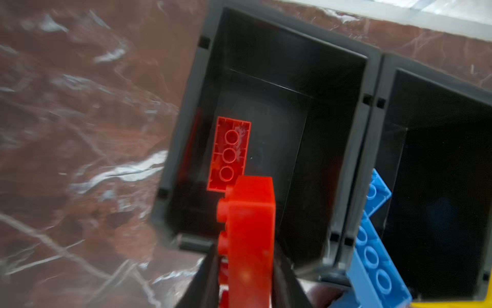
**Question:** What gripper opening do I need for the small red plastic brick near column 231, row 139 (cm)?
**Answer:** Approximately 3.2 cm.

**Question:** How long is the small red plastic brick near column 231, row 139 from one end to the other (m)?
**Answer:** I'd say 0.063 m.

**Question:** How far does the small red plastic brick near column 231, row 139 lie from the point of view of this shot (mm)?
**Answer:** About 161 mm.

